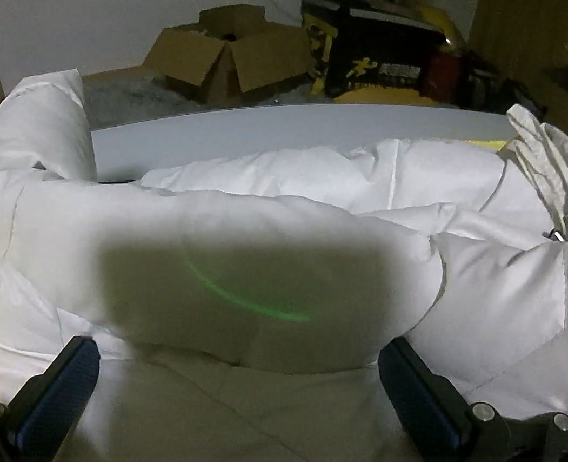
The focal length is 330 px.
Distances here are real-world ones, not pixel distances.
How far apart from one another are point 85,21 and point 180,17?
41.4 cm

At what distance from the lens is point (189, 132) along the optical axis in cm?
29.6

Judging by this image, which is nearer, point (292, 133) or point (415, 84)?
point (292, 133)

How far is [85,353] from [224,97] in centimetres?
102.0

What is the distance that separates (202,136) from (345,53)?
1106 millimetres

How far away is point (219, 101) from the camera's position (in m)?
1.009

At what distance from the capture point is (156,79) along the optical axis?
48.03 inches

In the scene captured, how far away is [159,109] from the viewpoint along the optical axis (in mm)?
1042

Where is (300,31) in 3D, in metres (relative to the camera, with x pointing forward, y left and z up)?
(1.100, -0.085, 0.752)

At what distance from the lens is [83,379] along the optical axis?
8.4 centimetres

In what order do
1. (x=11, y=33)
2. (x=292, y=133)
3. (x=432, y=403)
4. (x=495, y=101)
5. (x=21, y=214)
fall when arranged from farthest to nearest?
(x=495, y=101)
(x=11, y=33)
(x=292, y=133)
(x=21, y=214)
(x=432, y=403)

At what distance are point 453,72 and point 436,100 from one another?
0.624 feet

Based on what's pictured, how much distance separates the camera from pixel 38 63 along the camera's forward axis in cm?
104.1

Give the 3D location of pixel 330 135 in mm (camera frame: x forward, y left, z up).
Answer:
(316, -47, 93)

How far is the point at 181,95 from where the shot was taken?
1114 mm

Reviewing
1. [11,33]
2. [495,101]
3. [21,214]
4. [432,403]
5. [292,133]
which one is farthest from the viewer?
[495,101]

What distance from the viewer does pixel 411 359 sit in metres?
0.094

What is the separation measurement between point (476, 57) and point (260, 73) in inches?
57.19

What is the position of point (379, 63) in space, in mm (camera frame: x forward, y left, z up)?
(1224, -414, 689)

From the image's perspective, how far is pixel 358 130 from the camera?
332 millimetres

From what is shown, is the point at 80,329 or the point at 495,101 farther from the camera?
the point at 495,101

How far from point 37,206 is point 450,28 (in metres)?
1.830

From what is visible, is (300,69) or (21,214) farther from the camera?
(300,69)
